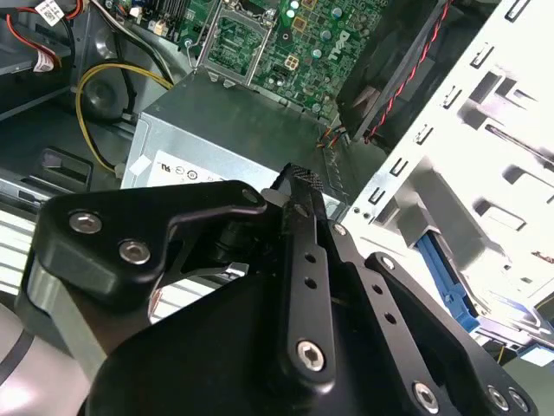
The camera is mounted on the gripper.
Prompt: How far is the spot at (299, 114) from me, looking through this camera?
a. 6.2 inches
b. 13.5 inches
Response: b. 13.5 inches

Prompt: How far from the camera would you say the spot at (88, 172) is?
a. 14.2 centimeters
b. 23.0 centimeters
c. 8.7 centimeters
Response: b. 23.0 centimeters

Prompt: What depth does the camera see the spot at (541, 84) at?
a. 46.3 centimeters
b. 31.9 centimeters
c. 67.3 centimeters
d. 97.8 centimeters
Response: b. 31.9 centimeters

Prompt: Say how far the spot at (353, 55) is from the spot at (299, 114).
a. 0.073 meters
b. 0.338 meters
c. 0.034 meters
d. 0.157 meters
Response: a. 0.073 meters

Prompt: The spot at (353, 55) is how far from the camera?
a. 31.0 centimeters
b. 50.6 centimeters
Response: a. 31.0 centimeters

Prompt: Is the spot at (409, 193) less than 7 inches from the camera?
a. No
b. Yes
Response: a. No

